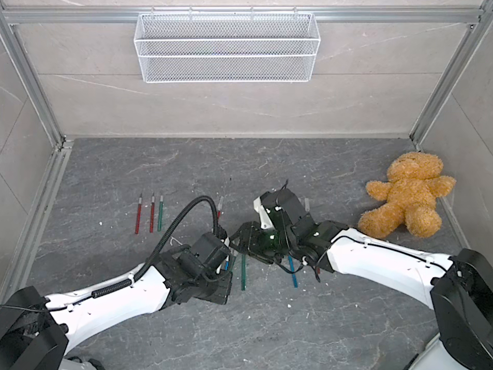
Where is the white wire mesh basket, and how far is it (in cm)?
(168, 53), 89.6 cm
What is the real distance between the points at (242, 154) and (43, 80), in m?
0.634
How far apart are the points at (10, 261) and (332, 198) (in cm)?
90.5
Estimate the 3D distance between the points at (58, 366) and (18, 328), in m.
0.077
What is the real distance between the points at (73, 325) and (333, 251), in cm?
39.5
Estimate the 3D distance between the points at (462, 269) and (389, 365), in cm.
41.9
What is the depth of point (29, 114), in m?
1.118
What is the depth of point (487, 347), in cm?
44.5
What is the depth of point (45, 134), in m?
1.218
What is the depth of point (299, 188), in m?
1.110
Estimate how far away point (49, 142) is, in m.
1.243
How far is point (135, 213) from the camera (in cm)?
105.1
